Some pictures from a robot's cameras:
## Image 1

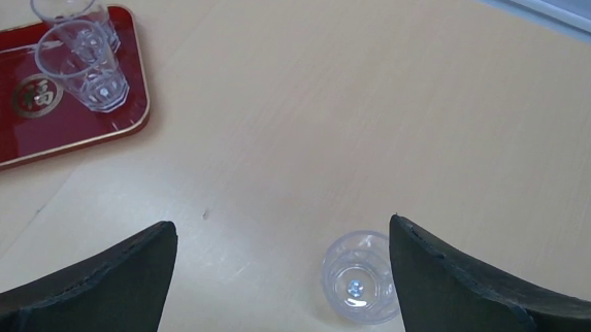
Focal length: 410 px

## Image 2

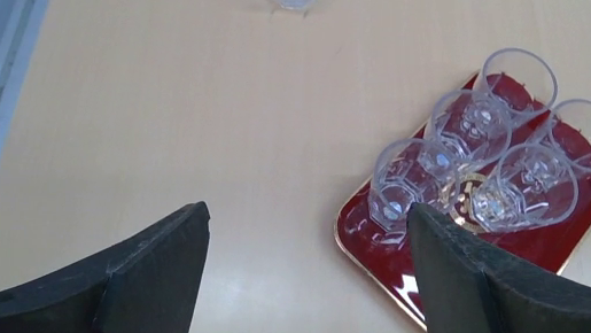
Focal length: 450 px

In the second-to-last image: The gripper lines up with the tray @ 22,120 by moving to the left.
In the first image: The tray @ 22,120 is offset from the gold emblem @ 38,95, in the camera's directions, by 9 mm to the left, 29 mm down and 12 mm back.
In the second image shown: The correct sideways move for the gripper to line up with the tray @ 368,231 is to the right.
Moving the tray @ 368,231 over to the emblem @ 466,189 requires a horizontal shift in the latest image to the right.
